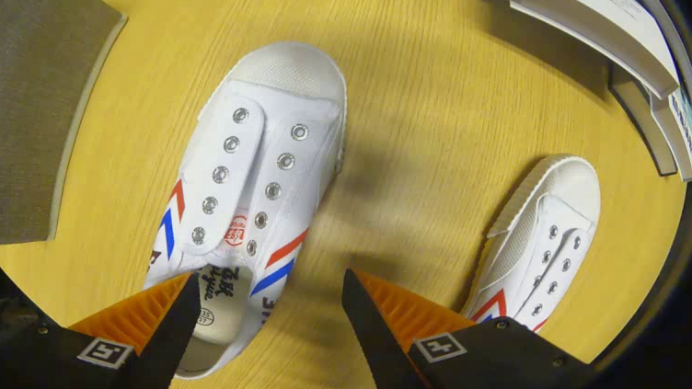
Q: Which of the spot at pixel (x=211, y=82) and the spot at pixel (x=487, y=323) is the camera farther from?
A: the spot at pixel (x=211, y=82)
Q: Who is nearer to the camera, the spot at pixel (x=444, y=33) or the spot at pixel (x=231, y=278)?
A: the spot at pixel (x=231, y=278)
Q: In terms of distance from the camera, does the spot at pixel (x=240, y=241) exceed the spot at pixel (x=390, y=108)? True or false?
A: false
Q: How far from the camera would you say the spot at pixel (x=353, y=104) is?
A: 19.0 cm
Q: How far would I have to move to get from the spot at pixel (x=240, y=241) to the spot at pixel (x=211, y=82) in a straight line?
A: 13.5 cm
